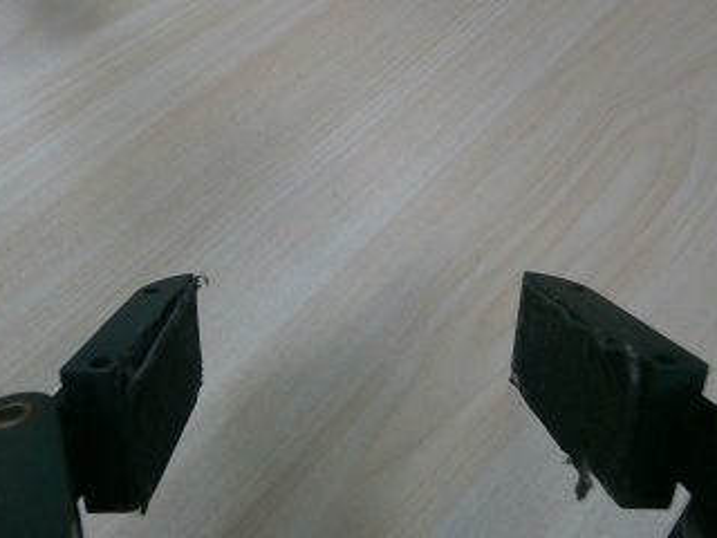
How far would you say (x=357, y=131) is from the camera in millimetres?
167

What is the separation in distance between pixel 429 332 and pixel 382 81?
0.093 metres

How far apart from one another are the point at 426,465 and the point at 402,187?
84 mm

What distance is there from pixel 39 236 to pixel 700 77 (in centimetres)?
24.1

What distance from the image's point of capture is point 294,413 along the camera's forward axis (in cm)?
12.9

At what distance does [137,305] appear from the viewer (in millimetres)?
81

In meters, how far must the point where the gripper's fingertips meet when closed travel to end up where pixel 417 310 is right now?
0.035

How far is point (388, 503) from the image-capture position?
4.88 inches

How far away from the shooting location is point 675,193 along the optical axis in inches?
6.76

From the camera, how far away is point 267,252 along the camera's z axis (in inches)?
5.75

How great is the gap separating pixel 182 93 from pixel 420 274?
0.103m

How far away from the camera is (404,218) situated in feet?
0.511

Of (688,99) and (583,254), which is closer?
(583,254)

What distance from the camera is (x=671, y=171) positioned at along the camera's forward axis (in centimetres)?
17.5

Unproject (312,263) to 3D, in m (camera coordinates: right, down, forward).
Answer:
(-0.014, -0.002, 0.146)

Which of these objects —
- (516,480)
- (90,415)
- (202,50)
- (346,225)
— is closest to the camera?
(90,415)

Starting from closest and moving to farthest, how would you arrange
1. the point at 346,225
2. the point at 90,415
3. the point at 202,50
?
the point at 90,415, the point at 346,225, the point at 202,50

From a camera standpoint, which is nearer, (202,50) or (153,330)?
(153,330)

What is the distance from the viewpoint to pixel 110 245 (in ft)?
0.462

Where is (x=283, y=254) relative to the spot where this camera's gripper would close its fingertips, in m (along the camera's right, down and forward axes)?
(-0.023, -0.012, 0.032)

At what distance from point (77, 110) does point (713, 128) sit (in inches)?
8.85

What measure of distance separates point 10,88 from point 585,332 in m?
0.189

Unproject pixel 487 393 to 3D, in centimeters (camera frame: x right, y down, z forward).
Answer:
(3.5, 3.4, 13.8)

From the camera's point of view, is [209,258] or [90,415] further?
[209,258]

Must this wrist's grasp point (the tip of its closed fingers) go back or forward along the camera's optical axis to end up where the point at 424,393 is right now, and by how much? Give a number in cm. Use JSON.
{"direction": "forward", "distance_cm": 2.2}

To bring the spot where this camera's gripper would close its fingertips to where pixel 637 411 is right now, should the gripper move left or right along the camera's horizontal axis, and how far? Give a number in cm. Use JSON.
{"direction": "right", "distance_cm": 3.7}

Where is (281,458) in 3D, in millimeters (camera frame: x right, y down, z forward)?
(-20, 49, 125)
